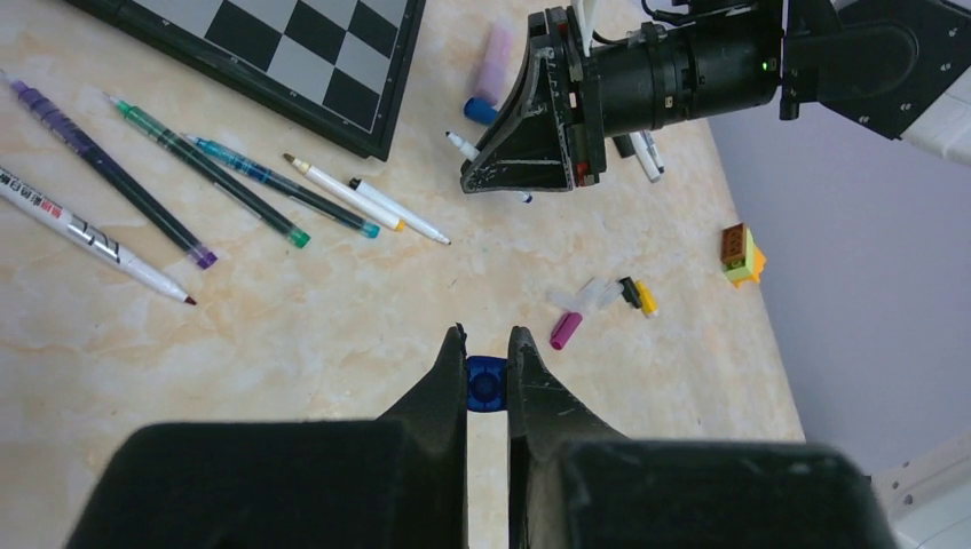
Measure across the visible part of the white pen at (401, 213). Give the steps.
Physical size ≈ 8.3 cm
Edge pixels: (352, 180), (448, 244)
Size in the image = √((448 - 352)² + (244 - 180)²) = 115 px
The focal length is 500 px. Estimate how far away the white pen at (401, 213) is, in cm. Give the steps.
Depth = focal length · physical size / size in the image = 500 · 8.3 / 115 = 36.1 cm
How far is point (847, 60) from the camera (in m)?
0.244
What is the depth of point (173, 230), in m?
0.251
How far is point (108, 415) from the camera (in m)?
0.218
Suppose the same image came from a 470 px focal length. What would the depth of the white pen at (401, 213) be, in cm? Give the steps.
Depth = focal length · physical size / size in the image = 470 · 8.3 / 115 = 33.9 cm
